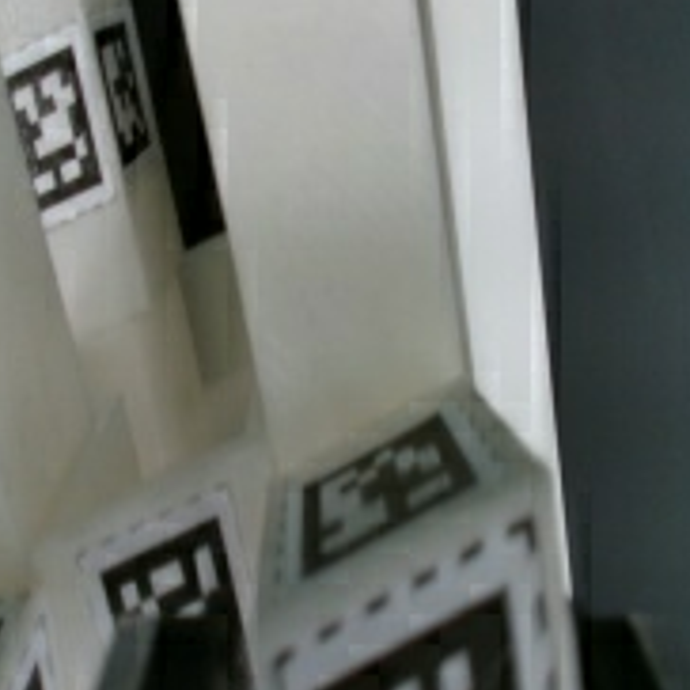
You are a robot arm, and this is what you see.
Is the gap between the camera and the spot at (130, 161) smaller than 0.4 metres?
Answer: yep
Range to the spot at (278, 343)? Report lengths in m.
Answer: Looks like 0.094 metres.
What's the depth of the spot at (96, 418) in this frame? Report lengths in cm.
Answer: Its depth is about 13.1 centimetres.
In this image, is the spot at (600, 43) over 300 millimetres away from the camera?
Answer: nope
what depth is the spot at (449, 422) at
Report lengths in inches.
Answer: Roughly 3.2 inches.
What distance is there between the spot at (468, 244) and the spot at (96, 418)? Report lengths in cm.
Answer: About 9.4 centimetres, straight-line.
